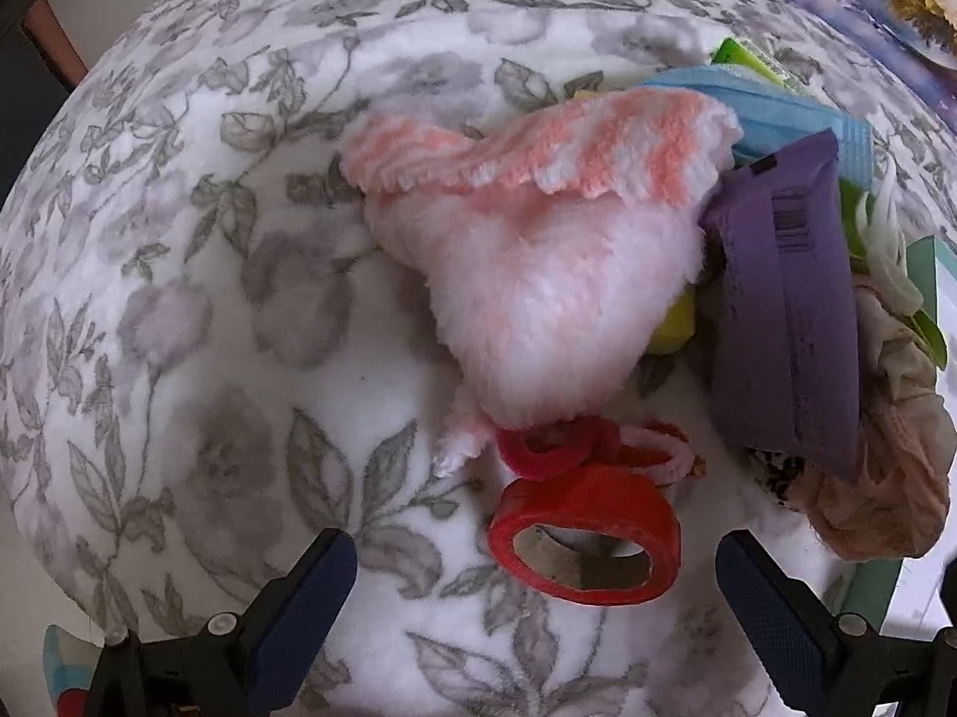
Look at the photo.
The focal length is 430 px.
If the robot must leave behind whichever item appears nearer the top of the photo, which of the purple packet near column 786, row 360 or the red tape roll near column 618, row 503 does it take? the red tape roll
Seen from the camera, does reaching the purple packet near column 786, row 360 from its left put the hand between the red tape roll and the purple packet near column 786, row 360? yes
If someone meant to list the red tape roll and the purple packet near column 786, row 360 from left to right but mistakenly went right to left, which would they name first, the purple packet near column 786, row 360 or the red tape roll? the purple packet
